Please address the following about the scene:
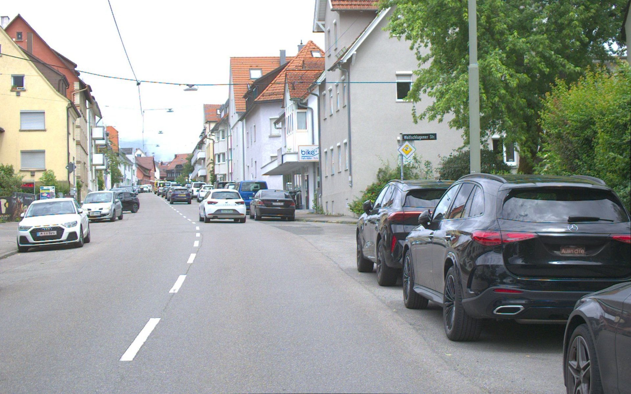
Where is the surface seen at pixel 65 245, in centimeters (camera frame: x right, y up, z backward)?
(-683, -144, -3098)

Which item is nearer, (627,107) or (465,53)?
(627,107)

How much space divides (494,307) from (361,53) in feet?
134

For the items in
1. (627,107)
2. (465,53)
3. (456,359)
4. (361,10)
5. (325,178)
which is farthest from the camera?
(325,178)

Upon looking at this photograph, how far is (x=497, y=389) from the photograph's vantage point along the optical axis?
27.0 feet

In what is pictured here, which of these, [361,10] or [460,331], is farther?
[361,10]

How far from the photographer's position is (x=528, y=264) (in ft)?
32.9

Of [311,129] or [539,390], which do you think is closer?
[539,390]

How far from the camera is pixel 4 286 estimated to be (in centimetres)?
1755

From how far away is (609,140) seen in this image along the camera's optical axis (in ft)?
63.9

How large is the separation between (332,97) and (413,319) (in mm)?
47127

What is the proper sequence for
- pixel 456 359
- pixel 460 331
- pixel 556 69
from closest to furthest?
pixel 456 359 < pixel 460 331 < pixel 556 69

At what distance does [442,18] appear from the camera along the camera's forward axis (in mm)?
33375

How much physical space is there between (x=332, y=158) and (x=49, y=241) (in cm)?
2996

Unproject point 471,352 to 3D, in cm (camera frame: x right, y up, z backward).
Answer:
(141, -142, -1010)

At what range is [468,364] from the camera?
31.0ft

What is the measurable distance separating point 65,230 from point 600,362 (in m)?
25.3

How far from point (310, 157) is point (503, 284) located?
5484 cm

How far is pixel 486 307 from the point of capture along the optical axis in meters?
10.2

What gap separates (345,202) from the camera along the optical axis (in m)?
55.4

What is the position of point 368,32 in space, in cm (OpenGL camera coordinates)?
(261, 751, -5311)

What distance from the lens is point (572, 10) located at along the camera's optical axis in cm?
3409

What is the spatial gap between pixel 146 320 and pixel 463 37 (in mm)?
24797
